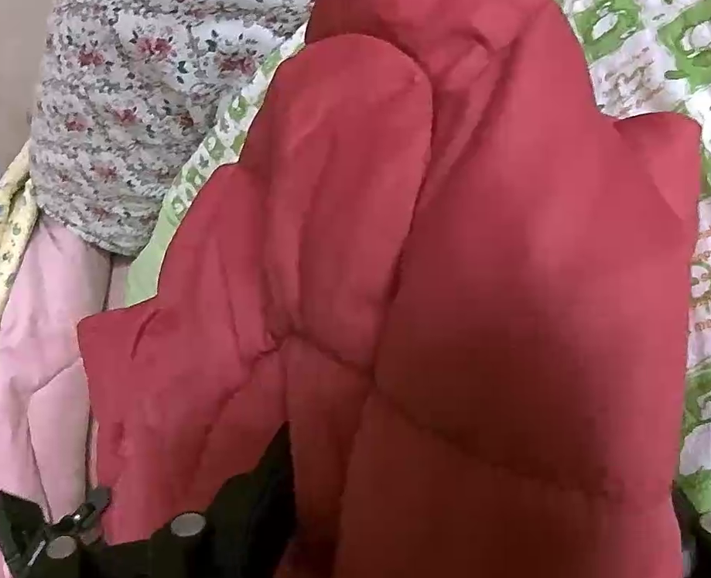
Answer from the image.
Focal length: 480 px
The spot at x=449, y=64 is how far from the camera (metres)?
0.097

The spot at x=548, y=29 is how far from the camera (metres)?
0.092

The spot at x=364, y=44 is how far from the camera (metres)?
0.112

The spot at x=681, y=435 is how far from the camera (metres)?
0.101

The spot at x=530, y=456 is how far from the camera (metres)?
0.065

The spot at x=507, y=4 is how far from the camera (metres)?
0.097

